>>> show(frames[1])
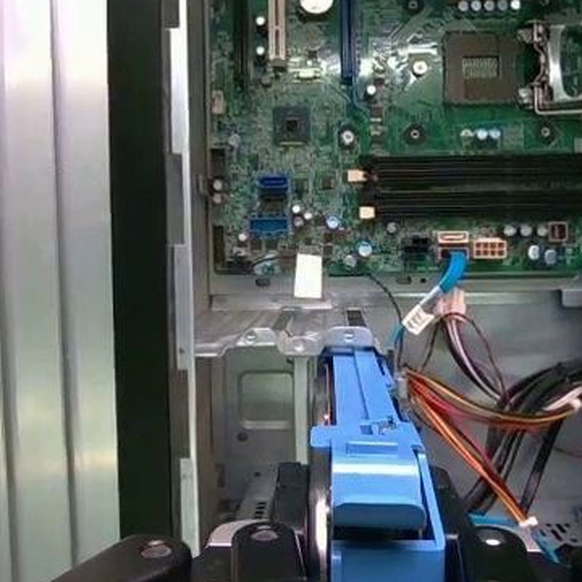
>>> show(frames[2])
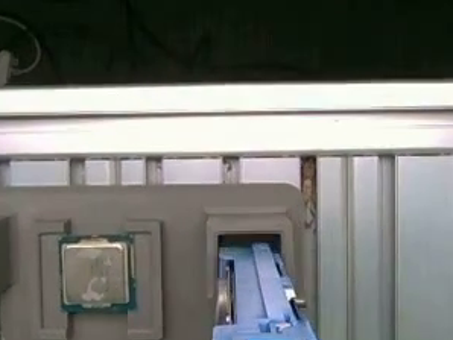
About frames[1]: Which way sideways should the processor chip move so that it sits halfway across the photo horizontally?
Left

